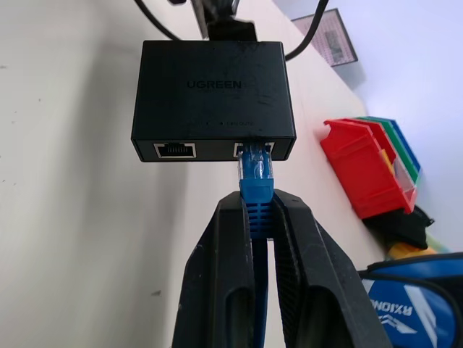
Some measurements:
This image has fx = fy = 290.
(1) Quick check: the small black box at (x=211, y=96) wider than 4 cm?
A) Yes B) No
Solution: A
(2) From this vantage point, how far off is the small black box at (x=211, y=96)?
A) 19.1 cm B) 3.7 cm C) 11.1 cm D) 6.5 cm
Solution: C
